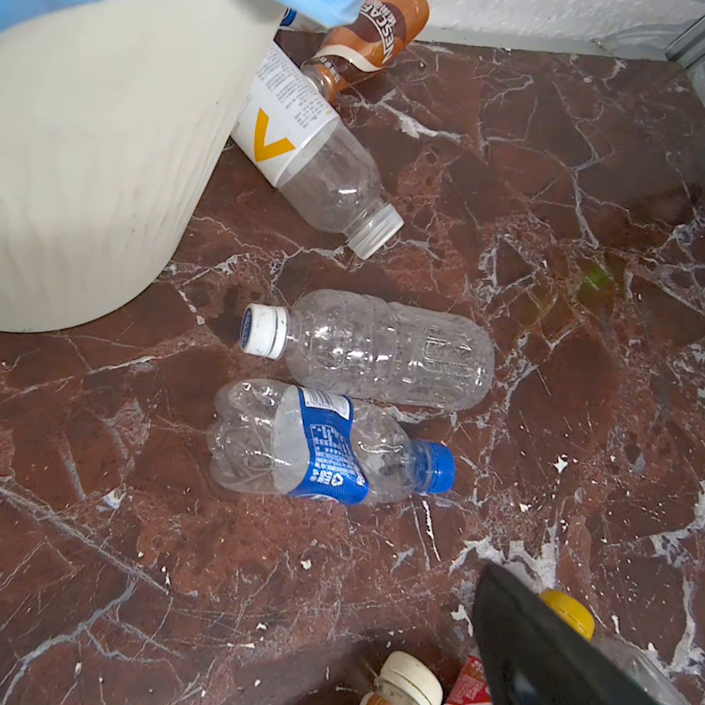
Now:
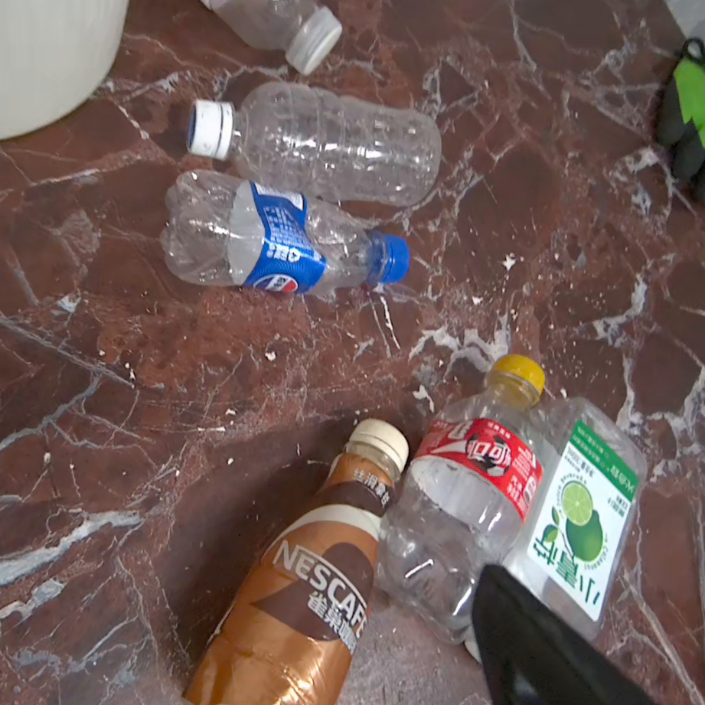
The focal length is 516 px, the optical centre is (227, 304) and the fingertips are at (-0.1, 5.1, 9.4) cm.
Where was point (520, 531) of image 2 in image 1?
out of view
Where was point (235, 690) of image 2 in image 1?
out of view
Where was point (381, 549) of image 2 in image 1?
out of view
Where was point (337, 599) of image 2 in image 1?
out of view
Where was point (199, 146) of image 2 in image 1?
[252, 350]
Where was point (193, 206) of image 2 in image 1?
[242, 426]
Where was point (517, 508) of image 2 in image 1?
out of view
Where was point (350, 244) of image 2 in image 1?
[394, 454]
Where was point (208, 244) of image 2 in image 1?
[254, 463]
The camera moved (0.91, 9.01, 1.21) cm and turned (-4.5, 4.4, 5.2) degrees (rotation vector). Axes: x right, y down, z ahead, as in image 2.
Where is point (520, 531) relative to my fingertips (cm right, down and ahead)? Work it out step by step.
Same point in image 1: out of view, so can't triangulate
Depth: about 27.1 cm
Right of the camera: about 15.4 cm
Down from the camera: about 11.2 cm
Offset = (right, down, depth) - fingertips = (15.4, 11.2, 27.1) - (-0.1, 5.1, 9.4) = (15.5, 6.1, 17.7) cm
Between the fingers? no
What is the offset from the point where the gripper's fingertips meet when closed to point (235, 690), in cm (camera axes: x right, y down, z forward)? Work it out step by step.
Same point in image 1: out of view, so can't triangulate
Depth: about 20.7 cm
Right of the camera: about 0.3 cm
Down from the camera: about 14.5 cm
Offset = (right, down, depth) - fingertips = (0.3, 14.5, 20.7) - (-0.1, 5.1, 9.4) = (0.4, 9.4, 11.3) cm
Between the fingers? no
